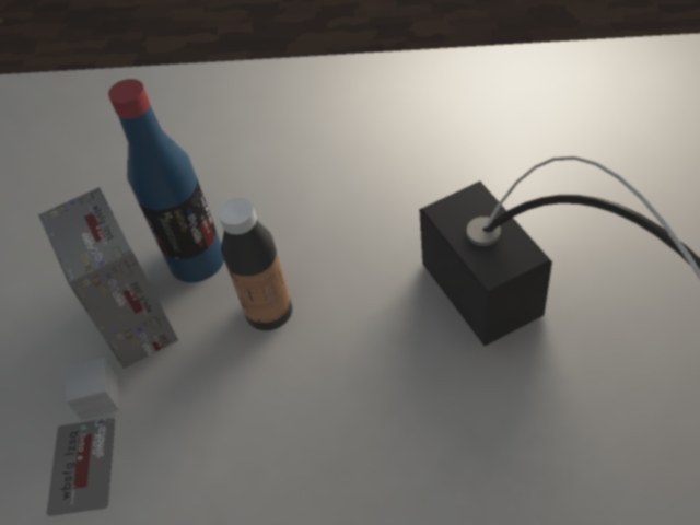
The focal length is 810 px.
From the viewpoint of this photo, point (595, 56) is 98.1 centimetres away.
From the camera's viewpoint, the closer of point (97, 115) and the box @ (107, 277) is the box @ (107, 277).
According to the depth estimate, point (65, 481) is 71.3 centimetres from the camera.
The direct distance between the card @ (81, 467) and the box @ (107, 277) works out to 17.7 centimetres.
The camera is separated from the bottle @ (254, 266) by 70.8 centimetres.
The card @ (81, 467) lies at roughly 72.0 centimetres from the camera.
